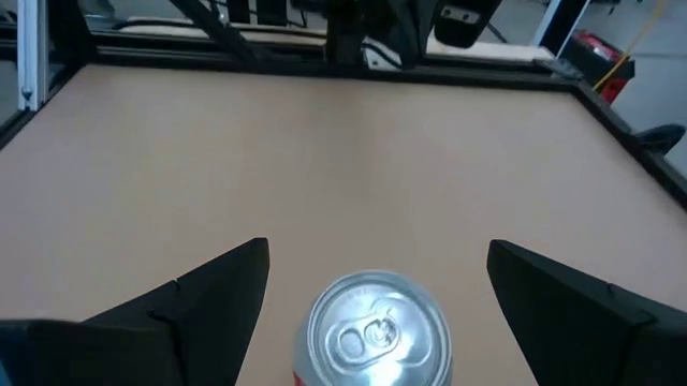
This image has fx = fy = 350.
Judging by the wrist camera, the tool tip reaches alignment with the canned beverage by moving down.
